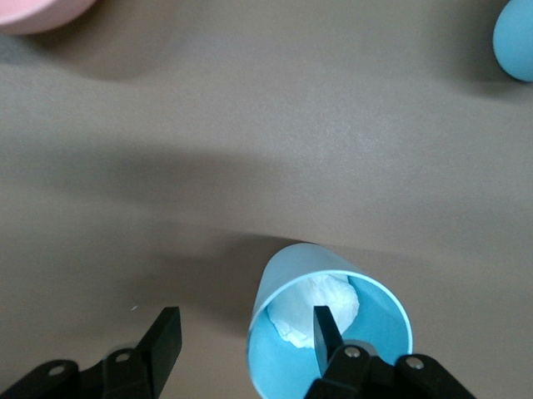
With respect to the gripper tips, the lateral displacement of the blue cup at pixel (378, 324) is 6.9cm right.
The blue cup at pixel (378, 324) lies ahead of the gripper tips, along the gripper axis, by 0.5cm.
